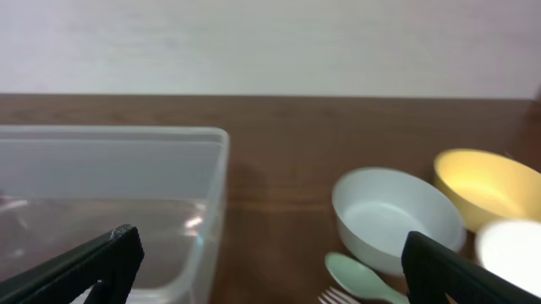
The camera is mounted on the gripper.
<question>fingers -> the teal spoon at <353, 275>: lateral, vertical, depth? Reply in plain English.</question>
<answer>0.078 m to the right, 0.138 m down and 0.110 m forward in the gripper frame.</answer>
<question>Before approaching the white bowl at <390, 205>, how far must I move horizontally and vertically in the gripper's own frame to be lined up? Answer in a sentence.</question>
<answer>Aligning the claw with the white bowl at <390, 205> in the gripper's own frame takes 0.145 m to the right and 0.125 m down.</answer>
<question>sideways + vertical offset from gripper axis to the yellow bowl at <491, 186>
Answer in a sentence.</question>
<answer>In the end effector's frame, pointing the fingers straight at the yellow bowl at <491, 186> calls for a shift of 0.283 m to the right and 0.113 m down.</answer>
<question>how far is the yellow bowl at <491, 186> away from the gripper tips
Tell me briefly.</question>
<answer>Close to 0.379 m.</answer>
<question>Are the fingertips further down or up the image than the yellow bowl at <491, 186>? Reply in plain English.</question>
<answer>In the image, the fingertips appear further down.</answer>
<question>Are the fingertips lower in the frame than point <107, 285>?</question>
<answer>No.</answer>
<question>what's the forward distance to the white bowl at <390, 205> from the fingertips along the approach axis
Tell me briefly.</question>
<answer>Approximately 0.200 m.</answer>
